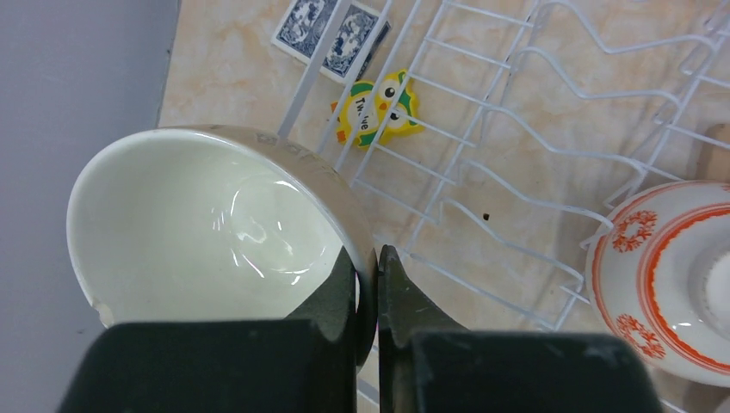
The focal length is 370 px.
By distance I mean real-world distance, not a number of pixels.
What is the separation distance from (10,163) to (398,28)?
0.36 metres

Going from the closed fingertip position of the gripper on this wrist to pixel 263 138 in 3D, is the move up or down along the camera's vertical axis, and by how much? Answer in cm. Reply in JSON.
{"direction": "up", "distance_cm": 4.1}

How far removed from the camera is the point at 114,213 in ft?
0.46

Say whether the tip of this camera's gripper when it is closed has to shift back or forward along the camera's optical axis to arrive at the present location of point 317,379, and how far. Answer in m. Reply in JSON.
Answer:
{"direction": "back", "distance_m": 0.112}

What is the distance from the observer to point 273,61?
1.149ft

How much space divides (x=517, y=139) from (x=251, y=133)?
215 millimetres

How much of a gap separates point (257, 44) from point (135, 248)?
269 mm

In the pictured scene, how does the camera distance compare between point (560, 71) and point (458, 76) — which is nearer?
point (560, 71)

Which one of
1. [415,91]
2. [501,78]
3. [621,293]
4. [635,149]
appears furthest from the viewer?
[415,91]

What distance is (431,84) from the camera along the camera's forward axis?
0.30 meters

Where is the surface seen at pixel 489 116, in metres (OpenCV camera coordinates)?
(0.091, -0.069, 0.284)

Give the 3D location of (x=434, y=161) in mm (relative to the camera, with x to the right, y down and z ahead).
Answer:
(50, -36, 295)

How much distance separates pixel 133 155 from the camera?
12.5 cm

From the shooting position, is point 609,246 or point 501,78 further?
point 501,78

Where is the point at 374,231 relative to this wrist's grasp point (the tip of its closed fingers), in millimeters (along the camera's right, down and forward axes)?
(3, 2, 158)

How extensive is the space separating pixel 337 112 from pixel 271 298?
0.18m

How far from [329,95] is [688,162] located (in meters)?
0.27

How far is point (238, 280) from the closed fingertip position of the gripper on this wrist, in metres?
0.07

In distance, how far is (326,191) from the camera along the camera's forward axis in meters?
0.12

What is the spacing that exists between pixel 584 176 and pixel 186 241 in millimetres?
254

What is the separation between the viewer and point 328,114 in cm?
32.8

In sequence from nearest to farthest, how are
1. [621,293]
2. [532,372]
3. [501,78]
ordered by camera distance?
[532,372] < [621,293] < [501,78]

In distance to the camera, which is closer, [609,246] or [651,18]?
[609,246]

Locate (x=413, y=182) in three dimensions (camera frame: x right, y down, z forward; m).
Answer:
(0.034, -0.019, 0.300)

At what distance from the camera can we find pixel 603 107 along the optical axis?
25.9cm

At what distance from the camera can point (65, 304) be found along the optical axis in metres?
0.39

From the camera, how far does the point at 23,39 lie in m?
0.32
